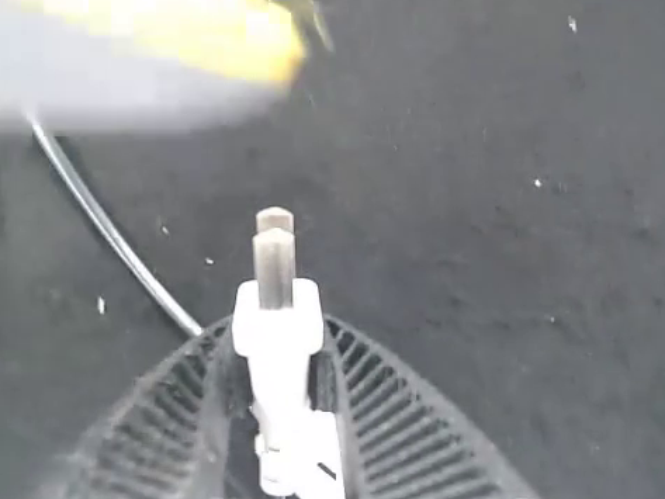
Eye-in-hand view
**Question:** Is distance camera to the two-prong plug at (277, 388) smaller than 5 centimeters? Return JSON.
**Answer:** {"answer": false}

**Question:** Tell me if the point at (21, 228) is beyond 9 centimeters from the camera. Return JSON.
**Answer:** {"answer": true}

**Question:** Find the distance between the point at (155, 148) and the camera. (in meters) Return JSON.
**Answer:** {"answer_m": 0.193}

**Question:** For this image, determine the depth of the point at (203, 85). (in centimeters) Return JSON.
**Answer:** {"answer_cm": 20.0}

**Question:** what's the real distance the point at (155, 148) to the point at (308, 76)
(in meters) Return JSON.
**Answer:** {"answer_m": 0.054}

